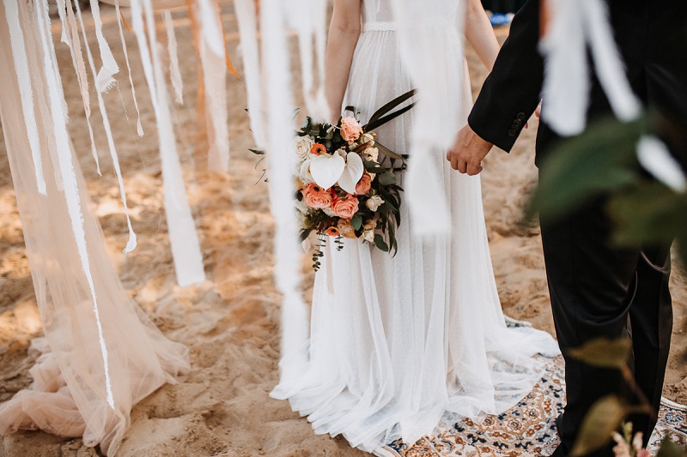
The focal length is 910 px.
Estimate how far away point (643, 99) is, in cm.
180.4
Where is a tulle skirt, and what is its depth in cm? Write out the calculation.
Location: (410, 305)
Endpoints: (390, 31), (414, 439)
Apparent span = √((414 − 390)² + (439 − 31)²) = 409 px
Real span ≈ 110.2 cm
Depth = focal length × real span / apparent span = 910 × 110.2 / 409 = 245.2 cm
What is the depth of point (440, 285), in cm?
239.4
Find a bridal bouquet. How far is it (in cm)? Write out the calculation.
Location: (348, 180)
Endpoints: (315, 269), (353, 108)
Apparent span = √((353 − 315)² + (269 − 108)²) = 165 px
Real span ≈ 40.8 cm
Depth = focal length × real span / apparent span = 910 × 40.8 / 165 = 225.0 cm
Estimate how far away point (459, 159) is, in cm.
208.8
